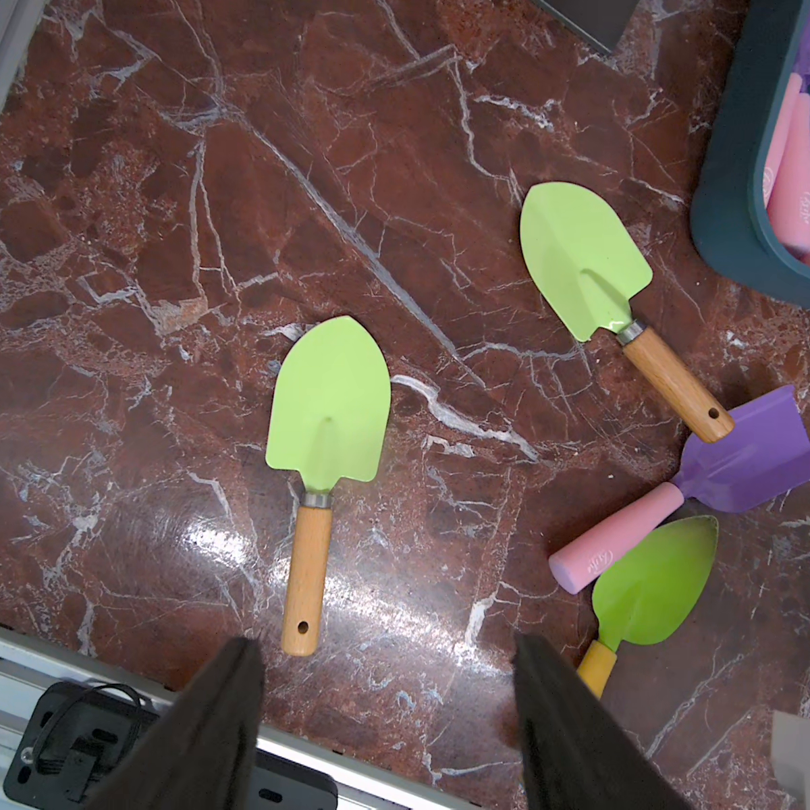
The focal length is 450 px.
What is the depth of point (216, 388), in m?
0.29
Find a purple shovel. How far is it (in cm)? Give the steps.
Location: (763, 460)
Edge pixels: (577, 538), (804, 428)
Size in pixels = sqrt((804 - 577)**2 + (538 - 428)**2) = 252 px
Actual size ~ 18.0 cm
Distance from the camera = focal length * actual size / size in pixels = 450 * 18.0 / 252 = 32.1 cm
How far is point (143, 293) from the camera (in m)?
0.28
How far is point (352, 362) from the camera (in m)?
0.29
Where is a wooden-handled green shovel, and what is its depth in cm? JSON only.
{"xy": [331, 383], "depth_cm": 28.7}
